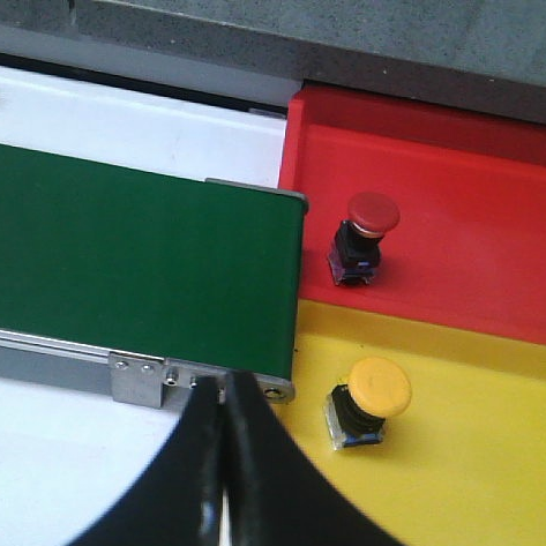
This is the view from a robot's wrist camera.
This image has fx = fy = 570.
Query: If someone wants to set a spoon beside the yellow button located at column 367, row 402 on the side opposite the gripper, which side, left or right, in the camera's view should they use?
a: left b: right
Result: b: right
Query: When adding a border on one side to centre the yellow tray located at column 503, row 473, which side gets the border, left or right?
a: left b: right
Result: b: right
Query: Left or right: which direction should I push the yellow tray located at column 503, row 473 to widen its gap from the photo's centre line?
a: right b: left
Result: a: right
